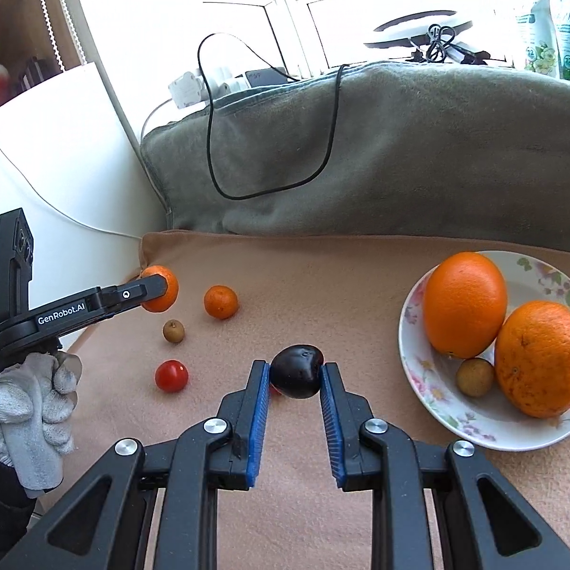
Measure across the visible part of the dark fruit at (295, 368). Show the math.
Real size ≈ 2.2 cm
Edges: (292, 397), (299, 345)
Apparent size = √((299 - 292)² + (397 - 345)²) = 52 px
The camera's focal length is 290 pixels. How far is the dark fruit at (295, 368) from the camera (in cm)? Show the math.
Distance from the camera = focal length · real size / apparent size = 290 · 2.2 / 52 = 12.3 cm
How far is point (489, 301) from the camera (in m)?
0.152
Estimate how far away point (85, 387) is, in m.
0.288
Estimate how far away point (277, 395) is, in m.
0.224
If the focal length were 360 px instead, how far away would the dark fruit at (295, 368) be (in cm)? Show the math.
Distance from the camera = focal length · real size / apparent size = 360 · 2.2 / 52 = 15.2 cm
